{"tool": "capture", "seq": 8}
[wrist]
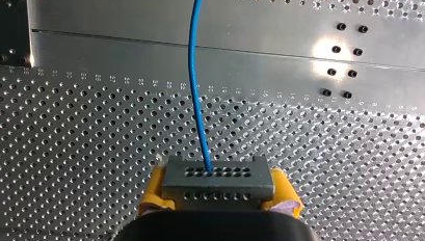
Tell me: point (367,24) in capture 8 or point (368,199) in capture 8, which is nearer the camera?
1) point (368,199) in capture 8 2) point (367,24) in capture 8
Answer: 2)
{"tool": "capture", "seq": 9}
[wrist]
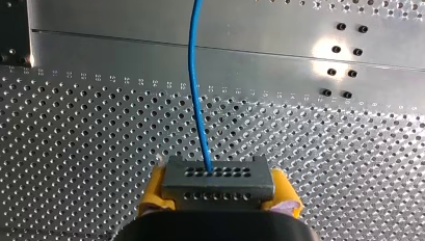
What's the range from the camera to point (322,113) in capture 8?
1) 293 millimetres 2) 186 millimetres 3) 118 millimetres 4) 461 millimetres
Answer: 4)
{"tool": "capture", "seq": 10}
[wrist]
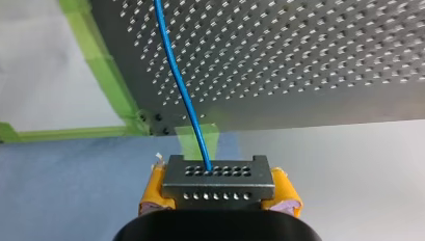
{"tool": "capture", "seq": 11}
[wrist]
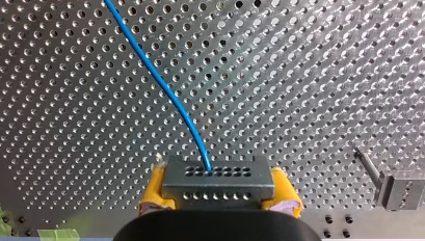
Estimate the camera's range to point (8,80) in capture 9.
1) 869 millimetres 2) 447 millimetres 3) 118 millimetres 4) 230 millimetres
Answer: 2)
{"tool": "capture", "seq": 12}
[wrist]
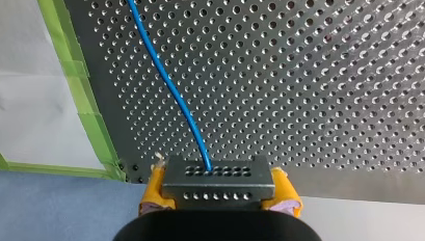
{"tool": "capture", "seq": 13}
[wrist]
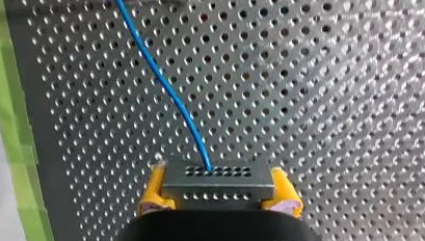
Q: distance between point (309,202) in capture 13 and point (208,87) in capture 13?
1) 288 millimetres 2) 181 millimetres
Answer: 2)
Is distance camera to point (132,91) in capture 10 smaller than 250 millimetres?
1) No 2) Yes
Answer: 1)
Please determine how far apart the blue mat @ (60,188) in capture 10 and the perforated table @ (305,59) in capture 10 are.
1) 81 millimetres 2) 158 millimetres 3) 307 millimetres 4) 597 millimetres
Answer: 4)
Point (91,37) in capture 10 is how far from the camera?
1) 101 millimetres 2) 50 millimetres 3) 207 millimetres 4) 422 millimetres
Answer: 4)
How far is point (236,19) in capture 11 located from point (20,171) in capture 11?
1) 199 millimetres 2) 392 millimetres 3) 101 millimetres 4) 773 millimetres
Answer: 2)
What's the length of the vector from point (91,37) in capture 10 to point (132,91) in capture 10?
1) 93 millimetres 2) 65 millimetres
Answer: 1)
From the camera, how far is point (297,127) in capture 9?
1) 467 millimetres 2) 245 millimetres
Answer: 1)
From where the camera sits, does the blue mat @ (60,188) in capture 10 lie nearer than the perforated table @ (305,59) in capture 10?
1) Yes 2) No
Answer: 2)
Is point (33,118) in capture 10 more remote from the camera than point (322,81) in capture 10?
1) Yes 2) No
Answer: 1)
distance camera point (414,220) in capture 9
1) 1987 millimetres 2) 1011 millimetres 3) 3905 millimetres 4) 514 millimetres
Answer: 4)
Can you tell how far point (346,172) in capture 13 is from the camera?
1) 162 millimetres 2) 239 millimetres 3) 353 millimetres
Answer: 3)
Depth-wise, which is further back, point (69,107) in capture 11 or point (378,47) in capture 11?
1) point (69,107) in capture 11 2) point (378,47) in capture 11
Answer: 1)
